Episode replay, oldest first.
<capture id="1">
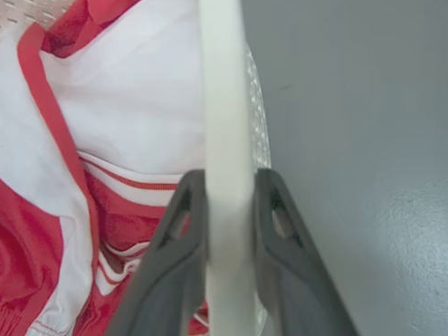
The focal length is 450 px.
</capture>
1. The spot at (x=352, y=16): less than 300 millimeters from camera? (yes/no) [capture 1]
Yes.
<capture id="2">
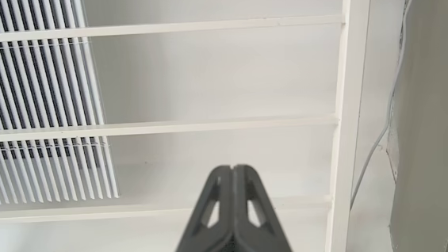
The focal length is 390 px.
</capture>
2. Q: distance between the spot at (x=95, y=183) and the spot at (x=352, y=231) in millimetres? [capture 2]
~677 millimeters.
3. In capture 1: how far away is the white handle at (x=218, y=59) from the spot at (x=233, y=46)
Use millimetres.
~4 millimeters.
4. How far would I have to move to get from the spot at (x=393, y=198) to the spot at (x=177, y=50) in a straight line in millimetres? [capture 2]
~676 millimeters.
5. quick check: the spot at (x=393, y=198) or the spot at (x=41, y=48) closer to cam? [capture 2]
The spot at (x=41, y=48).
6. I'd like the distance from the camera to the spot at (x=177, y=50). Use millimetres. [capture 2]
~997 millimeters.
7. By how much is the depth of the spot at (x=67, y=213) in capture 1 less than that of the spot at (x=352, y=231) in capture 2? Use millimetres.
804 millimeters.
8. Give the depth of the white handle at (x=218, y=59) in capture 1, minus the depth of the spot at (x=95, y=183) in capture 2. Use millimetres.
-855 millimeters.
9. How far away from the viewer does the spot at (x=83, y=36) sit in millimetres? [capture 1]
~226 millimeters.
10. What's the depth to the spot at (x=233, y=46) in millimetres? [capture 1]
~98 millimeters.
